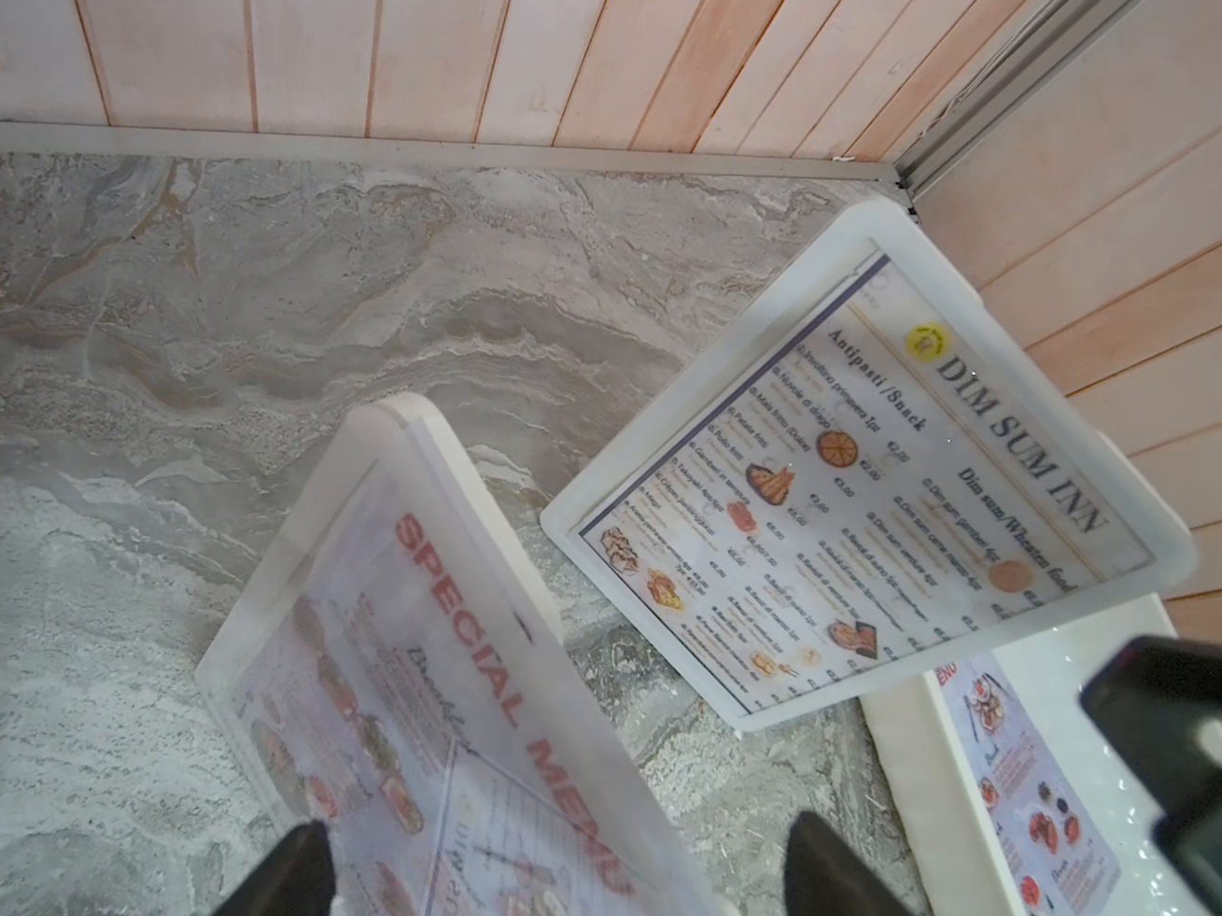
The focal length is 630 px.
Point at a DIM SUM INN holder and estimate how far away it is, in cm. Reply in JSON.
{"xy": [862, 507], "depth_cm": 25.7}
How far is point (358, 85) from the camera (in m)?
0.381
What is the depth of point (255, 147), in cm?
36.7
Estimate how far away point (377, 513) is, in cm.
13.3
